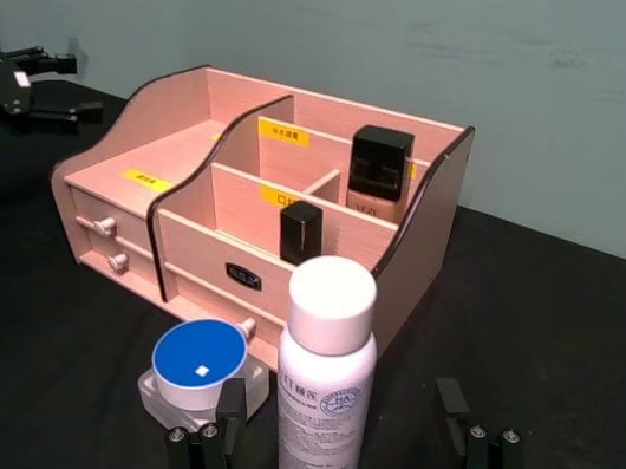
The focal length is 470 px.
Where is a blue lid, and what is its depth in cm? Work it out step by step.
Pixel: (199, 352)
Opposite edges: (154, 353), (246, 353)
Span in the image = 246 − 154 = 92 px
True span ≈ 5.3 cm
Distance from the camera = focal length × true span / span in the image = 470 × 5.3 / 92 = 27.1 cm
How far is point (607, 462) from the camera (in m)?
0.280
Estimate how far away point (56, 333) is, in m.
0.346
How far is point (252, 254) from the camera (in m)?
0.291
